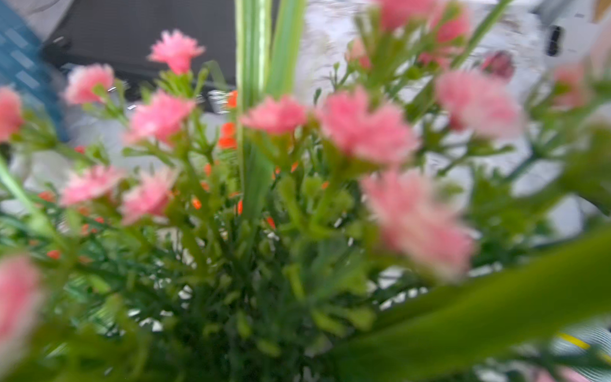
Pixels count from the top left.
* **the surface at (223, 13)/the surface at (372, 360) farther from lens:** The surface at (223, 13)
* **3D distance between the surface at (320, 53) and the surface at (109, 35):** 29 cm
* **the surface at (123, 48) or the surface at (320, 53) farther away:** The surface at (320, 53)
* **depth reading for the surface at (536, 43):** 41 cm
* **3D dist the surface at (148, 21) to the surface at (123, 48):** 5 cm
* **the surface at (109, 35) camera depth:** 31 cm
* **camera range to the surface at (148, 21):** 32 cm
